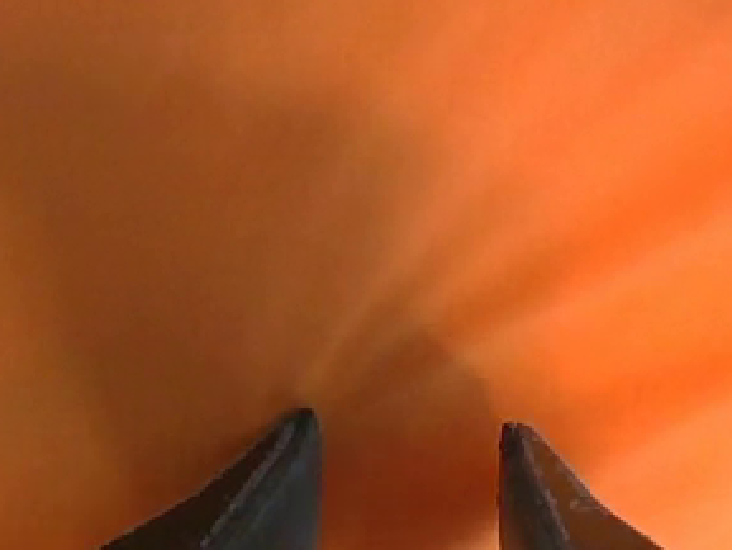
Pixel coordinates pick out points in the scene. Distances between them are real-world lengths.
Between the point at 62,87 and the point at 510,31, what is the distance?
0.053 metres

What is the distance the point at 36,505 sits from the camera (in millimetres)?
134

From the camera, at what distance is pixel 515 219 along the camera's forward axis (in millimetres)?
139

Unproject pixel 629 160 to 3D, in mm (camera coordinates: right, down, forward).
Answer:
(38, -16, 141)

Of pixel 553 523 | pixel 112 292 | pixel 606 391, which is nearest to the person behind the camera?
pixel 553 523

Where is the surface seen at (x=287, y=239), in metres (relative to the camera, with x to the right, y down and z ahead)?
(-0.010, -0.004, 0.127)

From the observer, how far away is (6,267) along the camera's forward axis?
11.6cm

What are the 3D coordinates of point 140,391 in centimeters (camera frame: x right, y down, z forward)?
(-2.9, 1.5, 13.2)

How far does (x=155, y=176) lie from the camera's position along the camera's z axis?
116mm

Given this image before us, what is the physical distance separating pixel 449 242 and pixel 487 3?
33 mm

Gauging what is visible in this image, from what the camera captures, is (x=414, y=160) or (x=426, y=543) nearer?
(x=414, y=160)

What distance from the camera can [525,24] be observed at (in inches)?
4.84

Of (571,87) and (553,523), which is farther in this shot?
(571,87)

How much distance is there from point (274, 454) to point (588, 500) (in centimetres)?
4.1

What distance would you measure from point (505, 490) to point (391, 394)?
0.076 ft

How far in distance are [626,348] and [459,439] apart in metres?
0.032

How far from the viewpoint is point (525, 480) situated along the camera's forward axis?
0.115 meters

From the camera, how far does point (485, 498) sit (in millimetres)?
171

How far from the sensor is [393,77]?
121 millimetres

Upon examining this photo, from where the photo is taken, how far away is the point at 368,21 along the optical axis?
0.116 meters

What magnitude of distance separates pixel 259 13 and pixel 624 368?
0.297 ft

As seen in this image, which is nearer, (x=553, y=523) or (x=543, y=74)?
(x=553, y=523)

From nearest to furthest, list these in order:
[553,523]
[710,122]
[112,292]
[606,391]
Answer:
1. [553,523]
2. [112,292]
3. [710,122]
4. [606,391]
